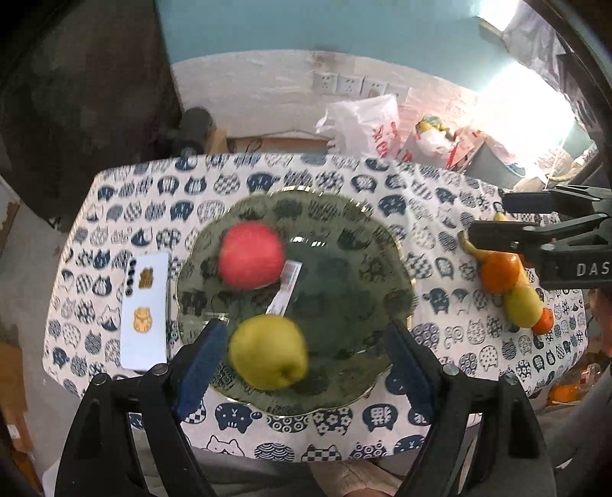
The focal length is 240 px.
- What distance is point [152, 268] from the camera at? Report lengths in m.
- It's 0.272 meters away.
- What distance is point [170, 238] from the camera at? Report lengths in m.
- It's 0.299 meters away.
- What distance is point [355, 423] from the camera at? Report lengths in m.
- It's 0.197 meters away.
